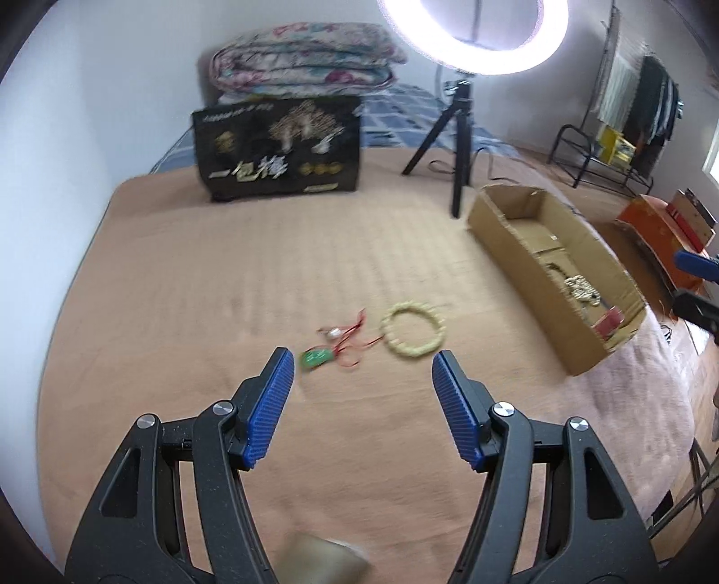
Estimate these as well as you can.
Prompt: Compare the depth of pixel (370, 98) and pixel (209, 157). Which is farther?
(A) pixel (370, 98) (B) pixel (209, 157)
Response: A

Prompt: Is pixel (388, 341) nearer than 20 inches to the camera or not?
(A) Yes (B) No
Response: A

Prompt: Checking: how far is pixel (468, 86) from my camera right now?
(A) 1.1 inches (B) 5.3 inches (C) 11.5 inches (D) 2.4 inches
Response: C

